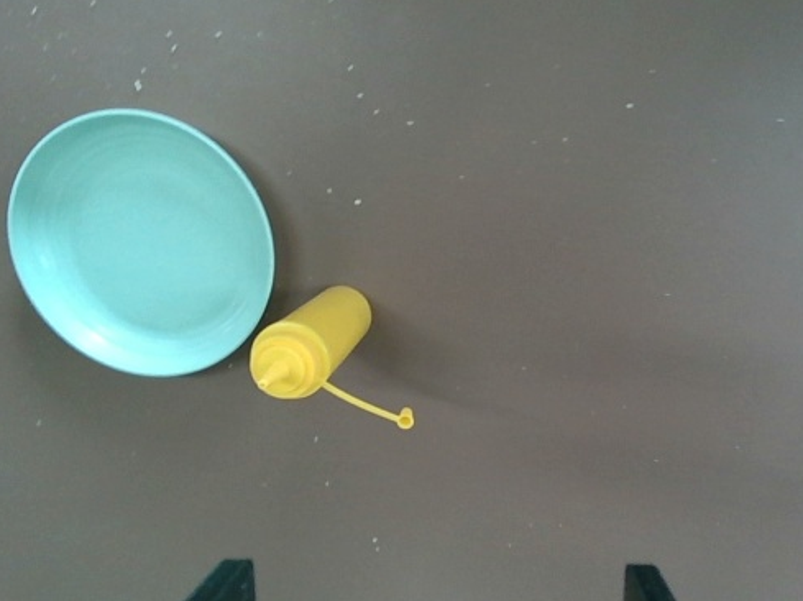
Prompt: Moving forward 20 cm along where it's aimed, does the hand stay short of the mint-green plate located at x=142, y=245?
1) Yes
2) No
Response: 1

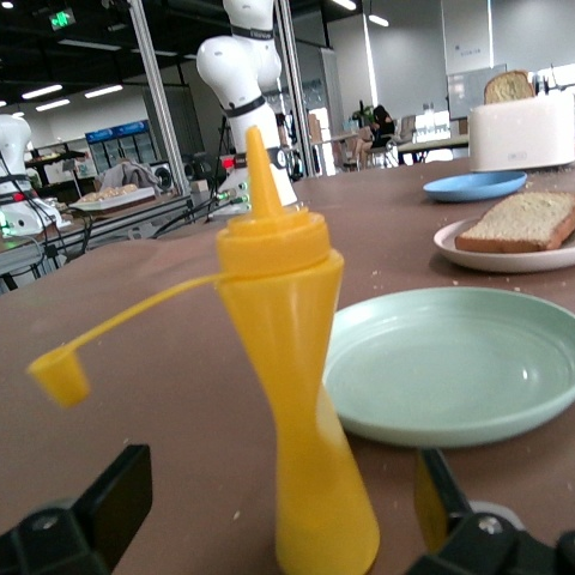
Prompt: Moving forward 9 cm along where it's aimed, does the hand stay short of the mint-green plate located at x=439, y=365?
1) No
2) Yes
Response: 2

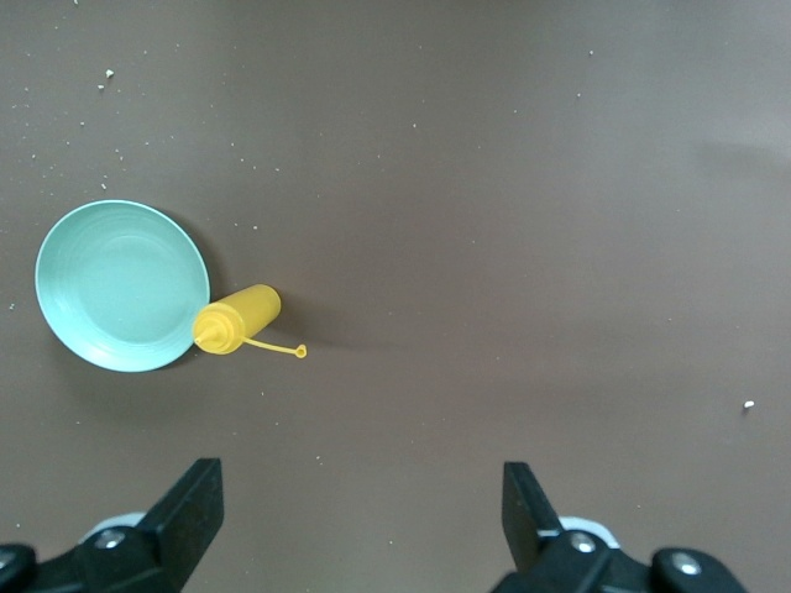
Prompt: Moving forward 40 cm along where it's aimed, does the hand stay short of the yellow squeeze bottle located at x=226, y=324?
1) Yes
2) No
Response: 2

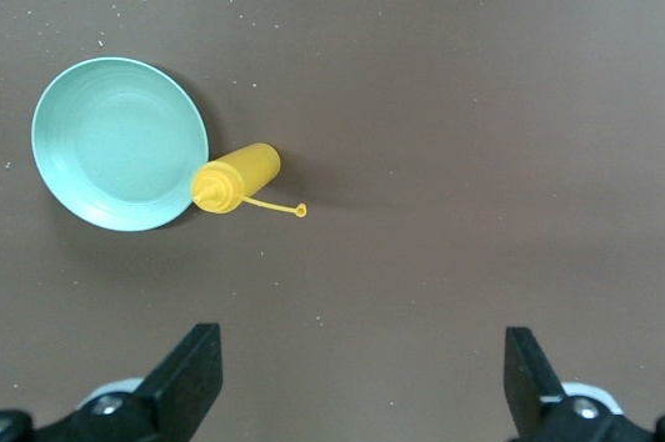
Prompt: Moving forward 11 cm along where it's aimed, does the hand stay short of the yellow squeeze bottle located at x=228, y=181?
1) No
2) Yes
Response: 2

